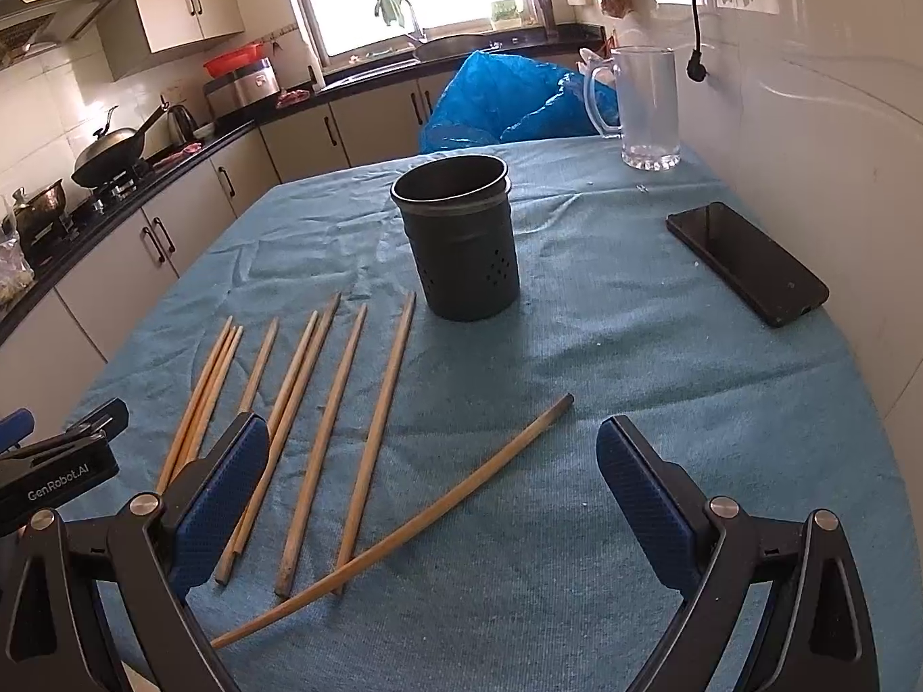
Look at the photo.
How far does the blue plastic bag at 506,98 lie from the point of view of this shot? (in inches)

31.6

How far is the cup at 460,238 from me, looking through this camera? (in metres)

0.262

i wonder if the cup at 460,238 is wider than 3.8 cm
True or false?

True.

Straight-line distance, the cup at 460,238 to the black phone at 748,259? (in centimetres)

23.9

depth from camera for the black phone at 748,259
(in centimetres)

26.6

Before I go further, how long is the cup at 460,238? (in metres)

0.126

